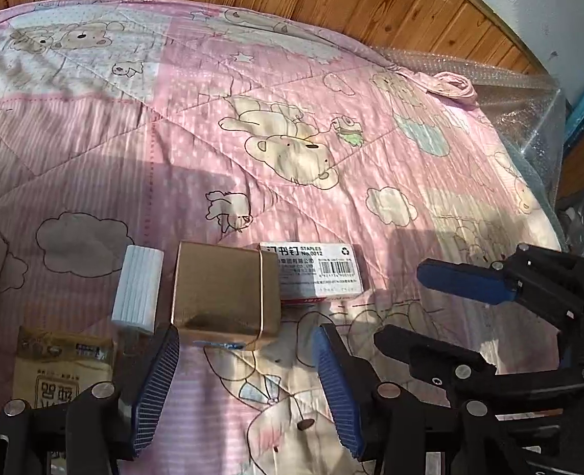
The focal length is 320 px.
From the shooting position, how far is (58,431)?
5.2 cm

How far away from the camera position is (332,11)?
0.411 metres

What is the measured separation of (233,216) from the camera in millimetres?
218

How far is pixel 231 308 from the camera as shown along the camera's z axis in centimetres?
14.0

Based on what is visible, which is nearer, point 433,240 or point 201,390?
point 201,390

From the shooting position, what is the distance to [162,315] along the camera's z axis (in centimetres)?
16.6

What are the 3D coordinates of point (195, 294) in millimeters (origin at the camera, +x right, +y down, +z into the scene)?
(-44, 26, 136)

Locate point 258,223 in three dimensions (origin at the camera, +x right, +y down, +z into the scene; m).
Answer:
(-0.024, -0.010, 0.223)

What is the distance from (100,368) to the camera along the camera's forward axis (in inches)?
4.66

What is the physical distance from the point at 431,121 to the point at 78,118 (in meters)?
0.481

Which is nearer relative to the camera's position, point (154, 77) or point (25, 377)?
point (25, 377)

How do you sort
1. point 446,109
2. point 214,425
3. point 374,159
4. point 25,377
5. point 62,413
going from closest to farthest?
point 62,413
point 25,377
point 214,425
point 374,159
point 446,109

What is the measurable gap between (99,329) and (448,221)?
13.60 inches

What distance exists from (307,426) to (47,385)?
0.147 m

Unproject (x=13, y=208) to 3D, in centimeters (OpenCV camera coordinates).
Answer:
(-18.8, -2.2, 15.1)

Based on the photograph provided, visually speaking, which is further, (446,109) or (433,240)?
(446,109)

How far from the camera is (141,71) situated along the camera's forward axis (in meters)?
0.259

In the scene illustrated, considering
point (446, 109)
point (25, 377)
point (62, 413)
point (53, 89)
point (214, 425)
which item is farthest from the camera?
point (446, 109)

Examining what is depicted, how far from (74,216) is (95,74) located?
0.172 m

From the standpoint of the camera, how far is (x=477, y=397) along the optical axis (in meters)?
0.094

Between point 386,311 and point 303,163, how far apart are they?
0.142 metres

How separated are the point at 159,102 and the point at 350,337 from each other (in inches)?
9.95

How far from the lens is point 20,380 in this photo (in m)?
0.095
